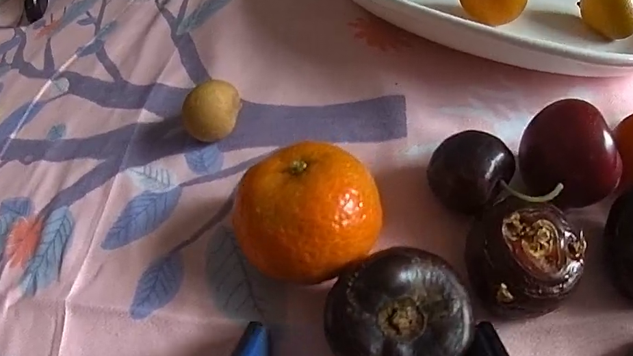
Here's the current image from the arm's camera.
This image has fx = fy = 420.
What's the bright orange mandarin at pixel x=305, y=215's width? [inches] 2 in
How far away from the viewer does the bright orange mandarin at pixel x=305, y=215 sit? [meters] 0.11 m
